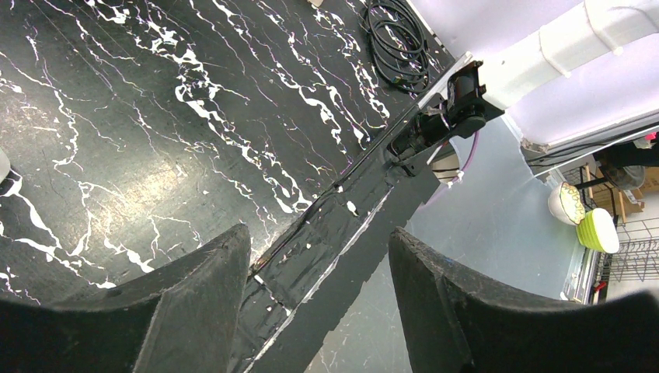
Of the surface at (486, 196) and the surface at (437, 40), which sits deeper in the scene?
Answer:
The surface at (437, 40)
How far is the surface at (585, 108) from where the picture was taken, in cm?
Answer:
68.9 cm
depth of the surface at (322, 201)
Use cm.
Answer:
46.0 cm
